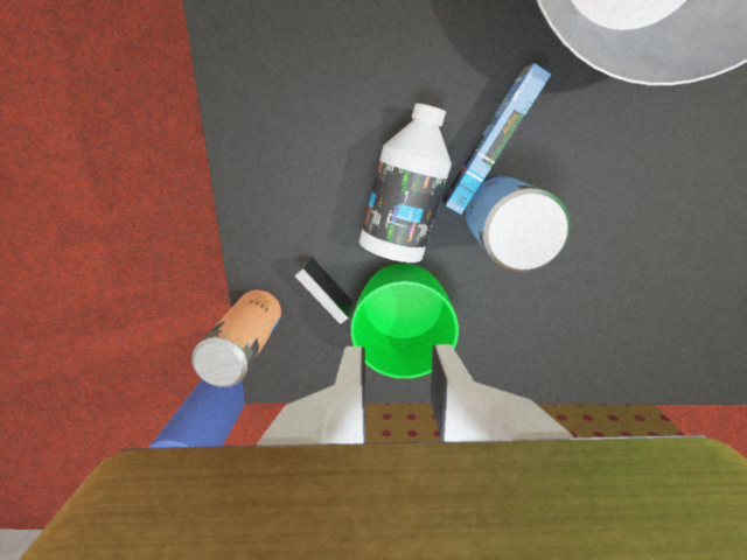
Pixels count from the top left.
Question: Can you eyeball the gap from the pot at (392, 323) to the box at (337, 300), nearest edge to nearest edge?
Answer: 7 mm.

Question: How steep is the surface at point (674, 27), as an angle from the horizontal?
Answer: 47 degrees.

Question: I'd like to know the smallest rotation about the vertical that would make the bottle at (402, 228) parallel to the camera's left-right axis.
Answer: 76 degrees.

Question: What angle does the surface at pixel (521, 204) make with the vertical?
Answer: 90 degrees.

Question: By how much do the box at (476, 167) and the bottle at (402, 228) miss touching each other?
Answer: 7 mm.

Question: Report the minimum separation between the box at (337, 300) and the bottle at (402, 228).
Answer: 63 mm.

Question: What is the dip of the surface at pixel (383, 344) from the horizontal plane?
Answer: 84 degrees.

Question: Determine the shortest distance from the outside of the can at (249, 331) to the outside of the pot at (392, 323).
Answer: 95 mm.

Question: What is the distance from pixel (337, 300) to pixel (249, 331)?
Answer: 103 mm.

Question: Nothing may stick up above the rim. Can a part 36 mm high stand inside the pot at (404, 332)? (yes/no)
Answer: Yes.

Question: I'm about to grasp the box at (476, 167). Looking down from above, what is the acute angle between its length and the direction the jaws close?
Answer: 60 degrees.

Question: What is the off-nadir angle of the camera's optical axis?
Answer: 20 degrees.

